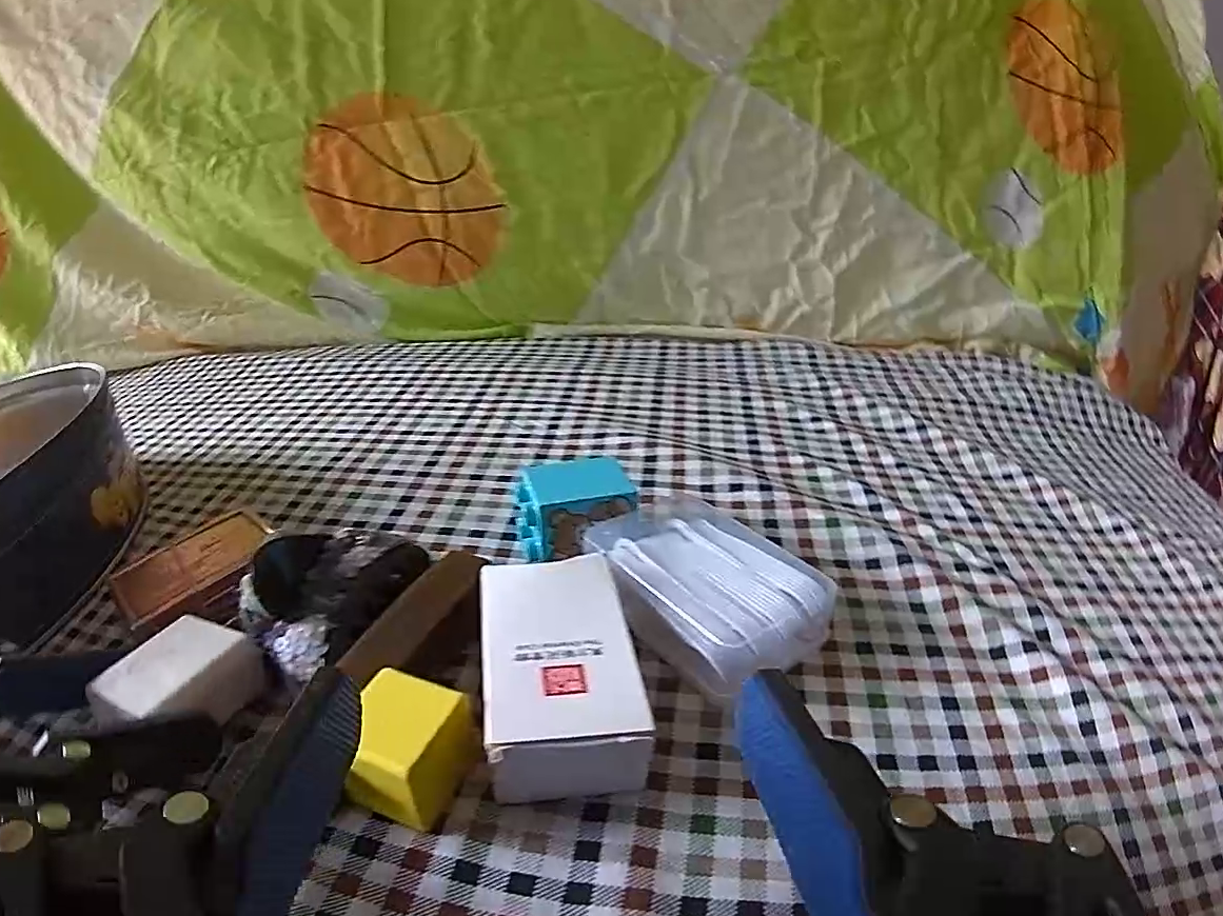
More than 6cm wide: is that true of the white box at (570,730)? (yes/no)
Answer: No
